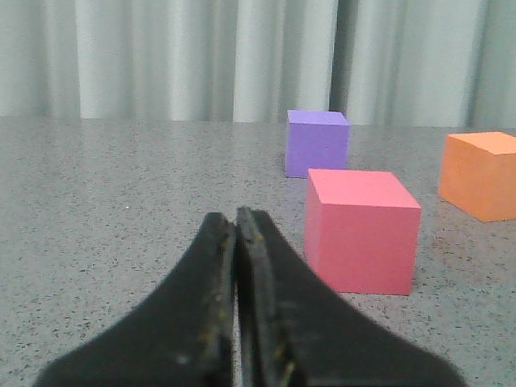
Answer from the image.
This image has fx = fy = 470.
To place a cup beside the red-pink cube @ (x=362, y=215) on the side away from the orange cube @ (x=489, y=176), should it go left or right of the red-pink cube @ (x=362, y=215) in the image?
Answer: left
If this image had been mistakenly mirrored left-to-right, on which side of the purple cube @ (x=317, y=133) would the orange cube @ (x=489, y=176) appear, right or left?
Answer: left
If a printed copy of the photo were rotated by 180 degrees once, where would the red-pink cube @ (x=362, y=215) be, right or left?
Answer: left
